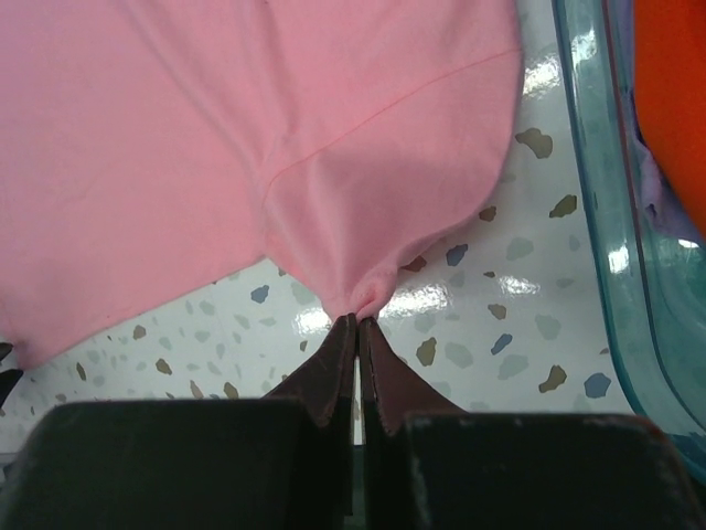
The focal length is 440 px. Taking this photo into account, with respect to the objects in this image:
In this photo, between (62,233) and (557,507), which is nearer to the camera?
(557,507)

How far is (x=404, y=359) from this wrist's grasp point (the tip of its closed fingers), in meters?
0.140

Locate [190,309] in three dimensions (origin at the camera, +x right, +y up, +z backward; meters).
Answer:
(-0.140, -0.031, -0.354)

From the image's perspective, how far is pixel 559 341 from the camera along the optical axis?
23.7 centimetres

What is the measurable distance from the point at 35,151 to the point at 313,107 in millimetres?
296

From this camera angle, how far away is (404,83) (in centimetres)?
23.6

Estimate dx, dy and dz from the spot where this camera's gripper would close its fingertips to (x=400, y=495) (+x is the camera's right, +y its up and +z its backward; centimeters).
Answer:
(0.5, -0.3, 10.8)

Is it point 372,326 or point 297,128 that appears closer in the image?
point 372,326

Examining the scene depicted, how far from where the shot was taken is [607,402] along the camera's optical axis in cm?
23.3

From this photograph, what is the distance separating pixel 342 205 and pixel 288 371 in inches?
5.78

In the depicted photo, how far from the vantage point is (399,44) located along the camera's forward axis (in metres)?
0.232

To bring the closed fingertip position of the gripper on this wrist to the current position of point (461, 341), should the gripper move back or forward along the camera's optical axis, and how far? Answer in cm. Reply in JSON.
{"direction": "forward", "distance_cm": 11.2}

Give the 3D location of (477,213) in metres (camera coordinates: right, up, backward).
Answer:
(0.063, 0.032, -0.237)

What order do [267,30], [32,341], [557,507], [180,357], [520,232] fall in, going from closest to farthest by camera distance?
[557,507], [520,232], [267,30], [180,357], [32,341]

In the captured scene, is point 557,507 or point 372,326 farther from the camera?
point 372,326

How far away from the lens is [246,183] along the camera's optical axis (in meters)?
0.299

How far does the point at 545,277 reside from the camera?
232mm

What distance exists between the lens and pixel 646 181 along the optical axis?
17.2 cm

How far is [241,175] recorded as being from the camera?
0.299 meters

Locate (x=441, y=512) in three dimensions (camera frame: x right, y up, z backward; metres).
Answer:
(0.005, -0.016, -0.029)

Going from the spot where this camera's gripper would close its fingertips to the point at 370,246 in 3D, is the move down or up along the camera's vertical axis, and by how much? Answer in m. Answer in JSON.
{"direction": "up", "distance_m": 0.030}

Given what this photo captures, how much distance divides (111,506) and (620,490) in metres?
0.035

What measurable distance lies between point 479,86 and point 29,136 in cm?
39.9

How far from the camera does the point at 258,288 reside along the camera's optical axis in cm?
31.8

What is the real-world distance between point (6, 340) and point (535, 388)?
0.568 meters

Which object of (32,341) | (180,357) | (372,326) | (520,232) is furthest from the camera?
(32,341)

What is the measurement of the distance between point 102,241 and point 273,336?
18.9cm
